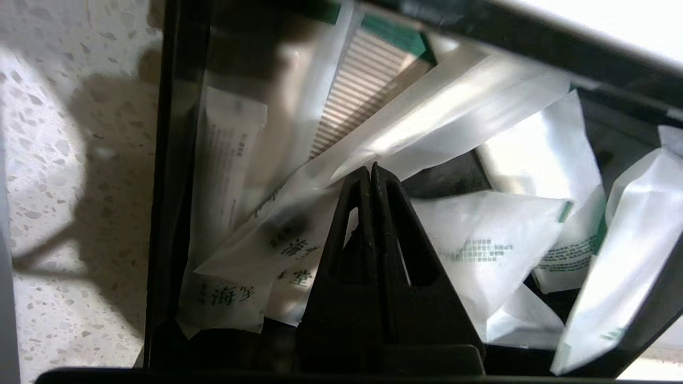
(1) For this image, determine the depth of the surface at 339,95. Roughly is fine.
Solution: It's 13 cm away.
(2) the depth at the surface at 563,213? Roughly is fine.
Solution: That's 15 cm.
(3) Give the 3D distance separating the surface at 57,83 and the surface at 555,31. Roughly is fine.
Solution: It comes to 15 cm.
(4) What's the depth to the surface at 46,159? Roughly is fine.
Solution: Roughly 13 cm.
